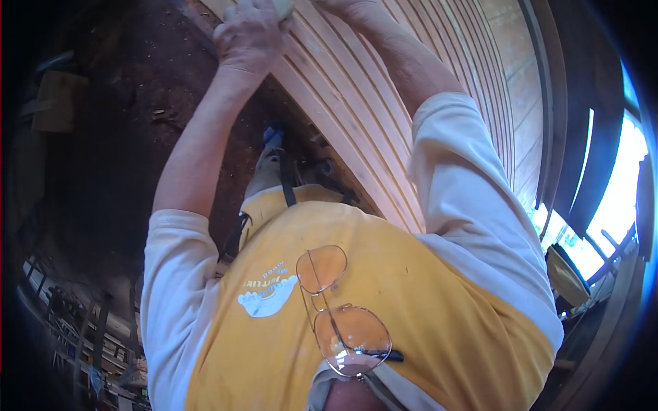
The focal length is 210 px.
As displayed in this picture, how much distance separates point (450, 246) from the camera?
17.5 cm

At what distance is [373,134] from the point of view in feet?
1.306

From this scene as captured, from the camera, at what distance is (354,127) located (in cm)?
38.0

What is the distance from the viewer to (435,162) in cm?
21.7

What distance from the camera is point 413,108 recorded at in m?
0.233

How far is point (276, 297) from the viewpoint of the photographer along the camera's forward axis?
18.7 cm

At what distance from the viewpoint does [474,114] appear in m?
0.183

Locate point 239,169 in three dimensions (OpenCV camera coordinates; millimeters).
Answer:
(-528, -215, 1139)

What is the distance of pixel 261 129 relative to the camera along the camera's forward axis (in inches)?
42.62

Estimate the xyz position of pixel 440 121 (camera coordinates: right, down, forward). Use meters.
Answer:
(0.116, -0.089, 0.188)

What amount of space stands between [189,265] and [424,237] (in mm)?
277

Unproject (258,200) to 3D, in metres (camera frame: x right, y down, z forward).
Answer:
(-0.174, -0.014, 0.489)

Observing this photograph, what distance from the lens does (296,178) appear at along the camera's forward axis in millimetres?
666
